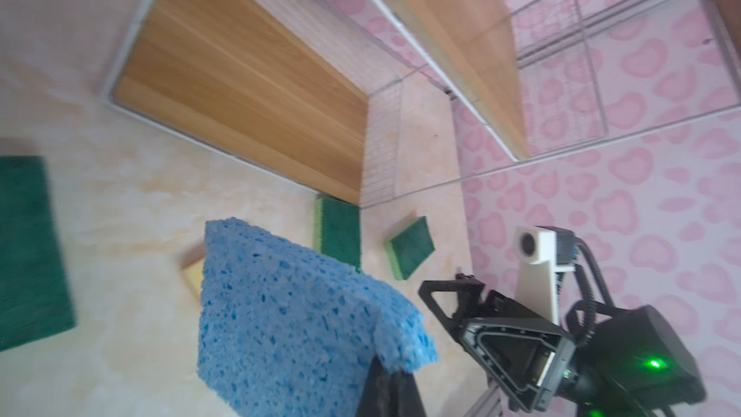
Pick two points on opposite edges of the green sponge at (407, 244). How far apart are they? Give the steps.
Real size ~ 7.1 cm
Edges: (399, 232), (421, 263)
Apparent size = sqrt((421 - 399)**2 + (263 - 232)**2) = 38 px
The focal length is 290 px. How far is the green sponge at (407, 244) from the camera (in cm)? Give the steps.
Depth = focal length * real size / apparent size = 290 * 7.1 / 38 = 54.2 cm
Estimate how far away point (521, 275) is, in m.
0.30
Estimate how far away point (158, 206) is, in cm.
26.7
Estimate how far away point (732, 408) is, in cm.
50.9
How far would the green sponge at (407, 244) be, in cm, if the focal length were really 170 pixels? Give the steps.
Depth = focal length * real size / apparent size = 170 * 7.1 / 38 = 31.8 cm
